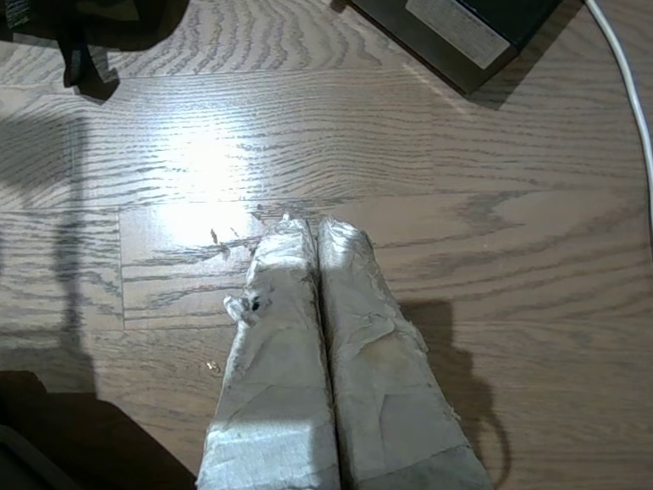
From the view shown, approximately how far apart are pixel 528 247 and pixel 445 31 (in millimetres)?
232

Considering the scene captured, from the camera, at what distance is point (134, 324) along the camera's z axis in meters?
0.560

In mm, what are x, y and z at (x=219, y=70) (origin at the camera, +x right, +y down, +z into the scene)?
(-112, -181, 568)

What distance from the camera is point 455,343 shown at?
1.891 ft

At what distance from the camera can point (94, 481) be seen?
1.801 ft

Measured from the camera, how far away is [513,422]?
58.0cm

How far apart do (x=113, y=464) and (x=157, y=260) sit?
0.227 metres

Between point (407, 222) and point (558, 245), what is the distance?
15.4cm

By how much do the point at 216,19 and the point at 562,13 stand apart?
353 millimetres

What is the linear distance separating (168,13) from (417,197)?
0.323 metres

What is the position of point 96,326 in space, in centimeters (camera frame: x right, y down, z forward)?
(-24.6, 8.7, 55.7)

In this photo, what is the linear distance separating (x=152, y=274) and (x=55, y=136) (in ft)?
0.585

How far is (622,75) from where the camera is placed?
0.592m

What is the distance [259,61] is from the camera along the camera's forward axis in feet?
1.872

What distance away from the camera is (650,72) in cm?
59.4

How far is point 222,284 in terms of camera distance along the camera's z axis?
0.566 meters

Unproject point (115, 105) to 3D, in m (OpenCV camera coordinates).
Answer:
(-0.222, -0.147, 0.559)

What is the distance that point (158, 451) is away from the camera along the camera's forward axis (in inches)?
22.08
